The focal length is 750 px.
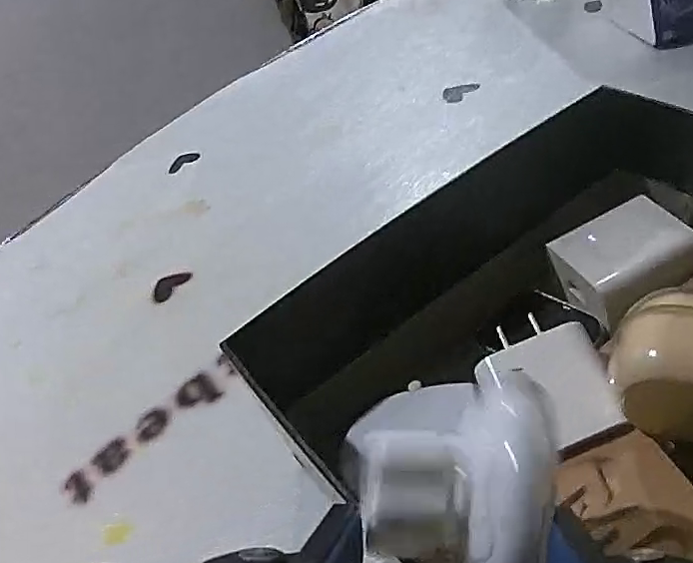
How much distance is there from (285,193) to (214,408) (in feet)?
0.585

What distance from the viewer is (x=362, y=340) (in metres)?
0.289

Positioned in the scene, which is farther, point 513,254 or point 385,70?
point 385,70

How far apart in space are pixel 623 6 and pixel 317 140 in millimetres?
236

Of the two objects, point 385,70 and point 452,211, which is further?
point 385,70

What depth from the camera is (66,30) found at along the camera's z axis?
1082 mm

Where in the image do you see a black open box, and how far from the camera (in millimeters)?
(453,241), 293 millimeters

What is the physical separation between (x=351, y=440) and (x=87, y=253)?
1.078 ft

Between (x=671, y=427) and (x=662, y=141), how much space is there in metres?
0.136

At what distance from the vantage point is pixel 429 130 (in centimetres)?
46.9

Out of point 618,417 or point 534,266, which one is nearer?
point 618,417

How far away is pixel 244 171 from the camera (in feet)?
1.713

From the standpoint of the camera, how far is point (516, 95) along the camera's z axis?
0.466m

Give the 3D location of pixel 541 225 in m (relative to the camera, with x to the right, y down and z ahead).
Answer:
(0.083, -0.025, 0.311)

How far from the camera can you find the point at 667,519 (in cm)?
19.3

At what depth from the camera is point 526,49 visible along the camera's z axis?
51.7 cm

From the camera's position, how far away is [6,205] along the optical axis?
1.123 meters

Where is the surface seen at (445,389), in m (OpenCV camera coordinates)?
(0.036, 0.040, 0.269)
